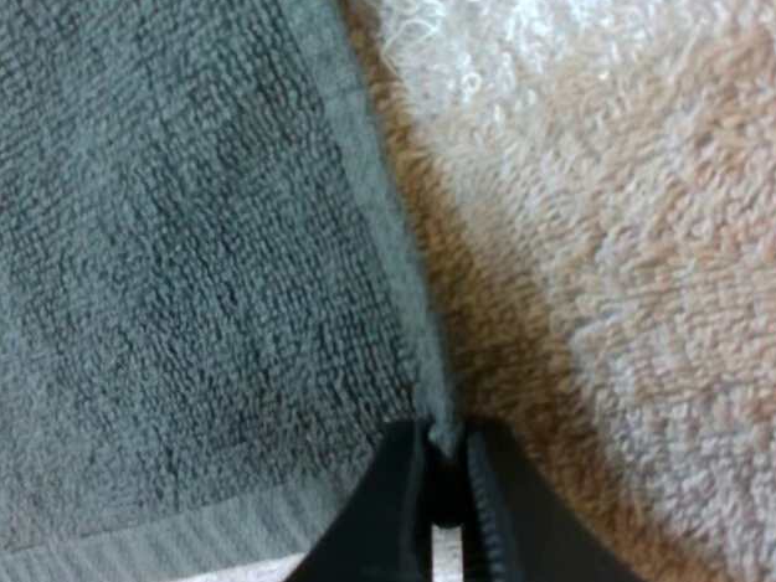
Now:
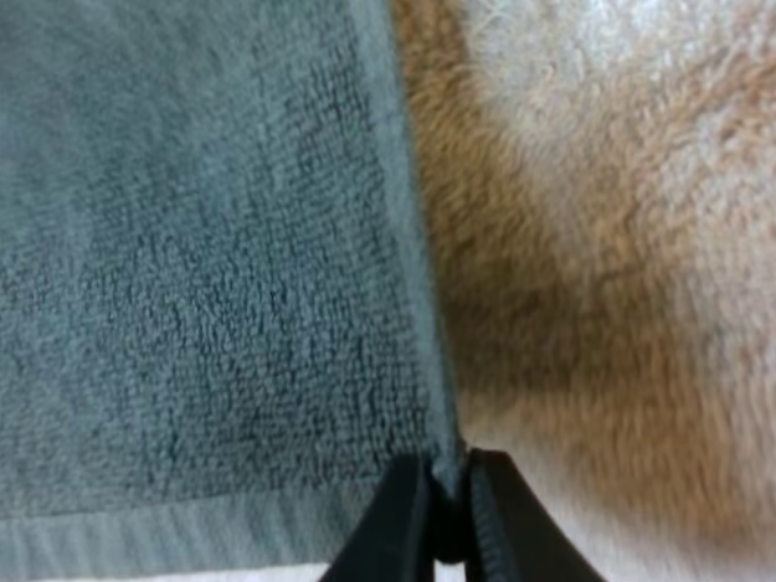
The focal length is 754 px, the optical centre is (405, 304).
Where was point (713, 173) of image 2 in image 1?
[690, 189]
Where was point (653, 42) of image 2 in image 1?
[596, 35]
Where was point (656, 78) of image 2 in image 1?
[605, 78]
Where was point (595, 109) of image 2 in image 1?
[537, 122]
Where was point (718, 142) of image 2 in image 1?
[692, 150]
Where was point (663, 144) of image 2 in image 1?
[625, 158]
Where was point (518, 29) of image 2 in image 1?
[437, 35]
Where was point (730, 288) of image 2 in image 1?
[728, 329]
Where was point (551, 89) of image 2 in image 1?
[484, 103]
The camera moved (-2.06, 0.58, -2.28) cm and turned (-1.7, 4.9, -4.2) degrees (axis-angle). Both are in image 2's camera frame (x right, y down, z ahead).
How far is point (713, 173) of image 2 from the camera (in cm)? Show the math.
In image 1: (690, 189)
Lens distortion: small
Corrected for the turn = (690, 189) rotated by (1.7, -4.9, 4.2) degrees = (628, 188)
Disparity in x = 628 - 713 = -85 px
Pixels from centre = 628 - 405 = 223 px
Depth = (focal length * move right - pixels from centre * move ahead) / disparity = (754 * (-2.06) - 223 * (-2.28)) / (-85) = (-1553.24 - (-508.44)) / (-85) = -1044.8 / (-85) = 12.3 cm
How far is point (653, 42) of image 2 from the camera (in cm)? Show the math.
In image 1: (596, 35)
Lens distortion: small
Corrected for the turn = (596, 35) rotated by (1.7, -4.9, 4.2) degrees = (550, 27)
Disparity in x = 550 - 653 = -103 px
Pixels from centre = 550 - 405 = 145 px
Depth = (focal length * move right - pixels from centre * move ahead) / disparity = (754 * (-2.06) - 145 * (-2.28)) / (-103) = (-1553.24 - (-330.6)) / (-103) = -1222.64 / (-103) = 11.9 cm
